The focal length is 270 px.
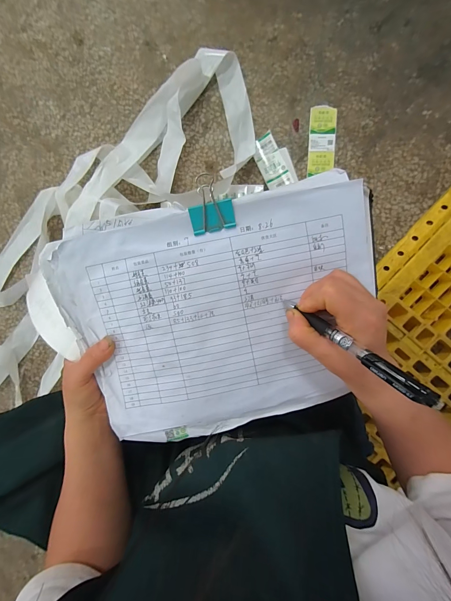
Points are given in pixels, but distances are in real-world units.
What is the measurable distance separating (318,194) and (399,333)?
41.6 cm

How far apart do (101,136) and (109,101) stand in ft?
0.283

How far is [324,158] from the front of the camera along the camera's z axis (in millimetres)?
655

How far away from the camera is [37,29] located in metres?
0.683

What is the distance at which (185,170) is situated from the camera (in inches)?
27.32

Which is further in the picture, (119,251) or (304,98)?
(304,98)

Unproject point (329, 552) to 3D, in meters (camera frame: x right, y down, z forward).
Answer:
(0.069, 0.167, 0.179)

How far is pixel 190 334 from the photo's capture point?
0.272m

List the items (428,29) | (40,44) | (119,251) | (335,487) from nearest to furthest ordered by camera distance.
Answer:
(335,487) < (119,251) < (428,29) < (40,44)

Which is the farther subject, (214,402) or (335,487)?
(214,402)

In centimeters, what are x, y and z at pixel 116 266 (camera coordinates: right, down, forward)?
(-10.7, -3.3, 26.5)

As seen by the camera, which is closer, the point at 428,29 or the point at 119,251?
the point at 119,251

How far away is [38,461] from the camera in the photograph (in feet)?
1.043

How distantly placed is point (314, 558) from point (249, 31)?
0.933 m

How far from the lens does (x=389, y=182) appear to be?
2.131ft

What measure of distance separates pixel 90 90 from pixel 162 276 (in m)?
0.721

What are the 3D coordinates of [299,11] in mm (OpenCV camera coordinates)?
(170, -667, 628)

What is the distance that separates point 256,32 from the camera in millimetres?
643

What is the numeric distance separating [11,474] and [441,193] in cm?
92.9

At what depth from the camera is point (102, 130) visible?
0.698 meters

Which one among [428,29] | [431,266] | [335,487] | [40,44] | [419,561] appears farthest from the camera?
[40,44]

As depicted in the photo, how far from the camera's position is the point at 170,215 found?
25.5cm

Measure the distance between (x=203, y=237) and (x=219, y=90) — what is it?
601mm
